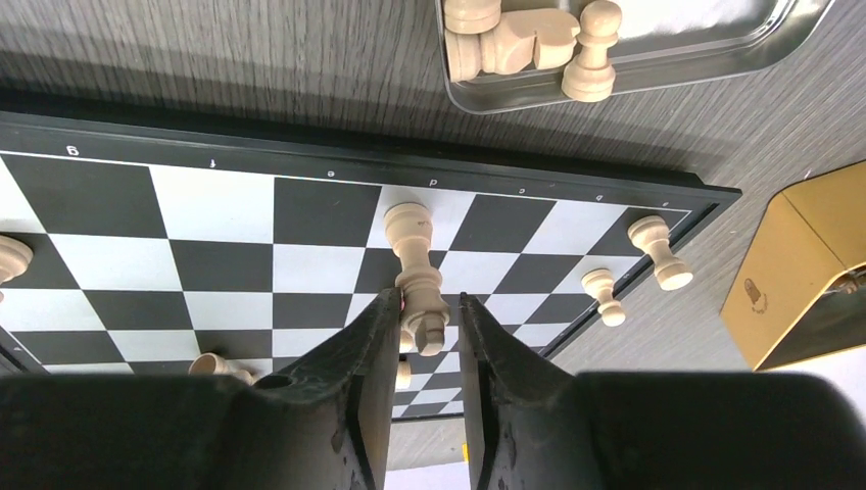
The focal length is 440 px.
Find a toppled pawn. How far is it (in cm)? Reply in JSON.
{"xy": [596, 281], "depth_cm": 22.5}
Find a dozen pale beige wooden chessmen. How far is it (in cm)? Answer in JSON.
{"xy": [530, 36], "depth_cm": 12.1}
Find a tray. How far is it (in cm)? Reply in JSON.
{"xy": [692, 41], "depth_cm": 14.6}
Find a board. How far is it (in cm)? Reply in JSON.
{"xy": [196, 222], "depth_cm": 15.2}
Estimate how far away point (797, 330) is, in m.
0.36
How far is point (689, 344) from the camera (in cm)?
43.2
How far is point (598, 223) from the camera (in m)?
0.20
